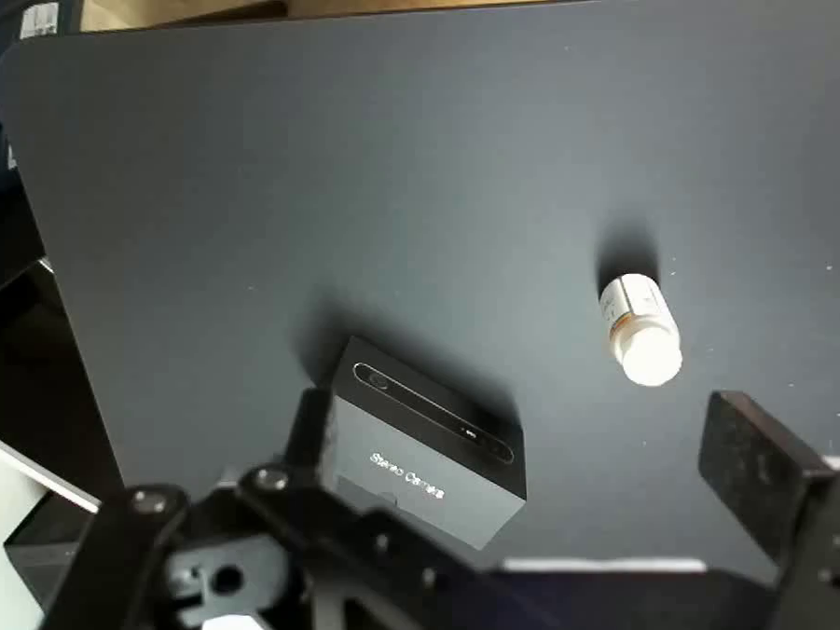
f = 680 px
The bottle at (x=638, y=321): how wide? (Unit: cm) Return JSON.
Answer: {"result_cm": 5.1}
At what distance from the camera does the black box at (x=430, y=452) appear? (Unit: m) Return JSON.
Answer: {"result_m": 0.594}
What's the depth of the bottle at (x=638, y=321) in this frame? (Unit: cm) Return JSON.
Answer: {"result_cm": 52.0}
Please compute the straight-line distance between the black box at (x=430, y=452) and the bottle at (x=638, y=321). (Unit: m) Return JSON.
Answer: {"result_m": 0.204}
